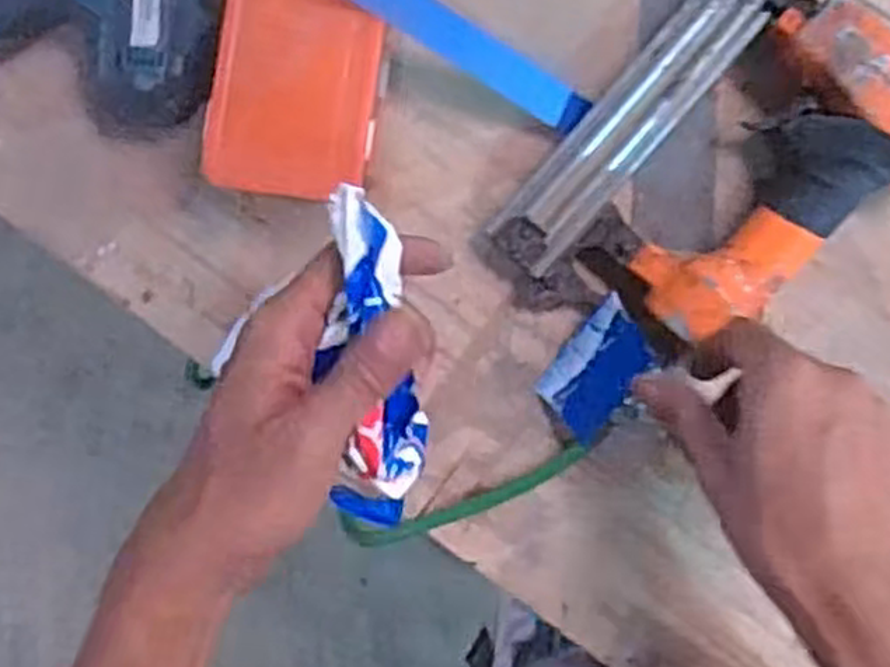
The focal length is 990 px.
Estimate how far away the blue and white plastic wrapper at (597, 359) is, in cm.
53.1
